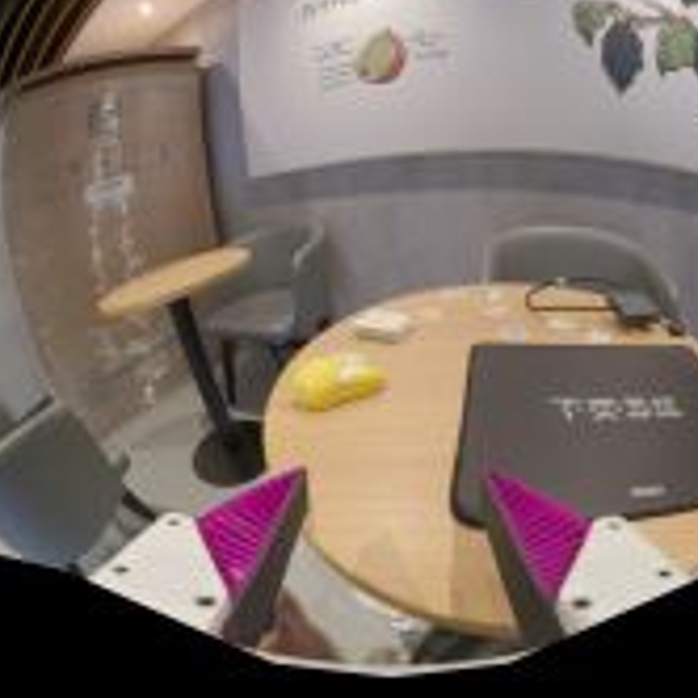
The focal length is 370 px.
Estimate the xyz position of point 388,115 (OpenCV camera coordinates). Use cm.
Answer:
(13.7, -95.1, 127.9)

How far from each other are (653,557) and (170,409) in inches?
86.14

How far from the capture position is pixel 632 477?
19.6 centimetres

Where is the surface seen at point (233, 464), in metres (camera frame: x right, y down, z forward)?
(-0.497, 0.484, 1.452)

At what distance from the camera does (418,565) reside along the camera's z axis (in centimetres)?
19.1

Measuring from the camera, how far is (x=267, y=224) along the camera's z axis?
1.91 meters

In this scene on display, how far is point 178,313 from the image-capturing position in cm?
114.6

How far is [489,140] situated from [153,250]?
5.551 feet

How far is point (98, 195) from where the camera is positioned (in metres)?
1.35

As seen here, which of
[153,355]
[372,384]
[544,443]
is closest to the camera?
[544,443]

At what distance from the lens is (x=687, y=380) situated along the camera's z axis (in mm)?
261

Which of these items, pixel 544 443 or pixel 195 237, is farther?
pixel 195 237

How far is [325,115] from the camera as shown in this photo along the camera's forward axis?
55.20 inches

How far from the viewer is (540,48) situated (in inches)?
32.83

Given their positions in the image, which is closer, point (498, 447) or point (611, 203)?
point (498, 447)

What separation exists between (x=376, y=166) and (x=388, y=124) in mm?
204

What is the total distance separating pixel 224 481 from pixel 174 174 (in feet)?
5.11

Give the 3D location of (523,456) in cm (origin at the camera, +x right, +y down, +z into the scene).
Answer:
(13.0, 8.2, 24.8)

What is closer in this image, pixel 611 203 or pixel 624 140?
pixel 624 140

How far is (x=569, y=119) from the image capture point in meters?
0.94

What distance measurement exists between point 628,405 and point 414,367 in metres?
0.23

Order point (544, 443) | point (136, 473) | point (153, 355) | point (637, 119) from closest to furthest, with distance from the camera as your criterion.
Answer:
point (544, 443), point (637, 119), point (136, 473), point (153, 355)

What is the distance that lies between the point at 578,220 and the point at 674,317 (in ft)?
2.03
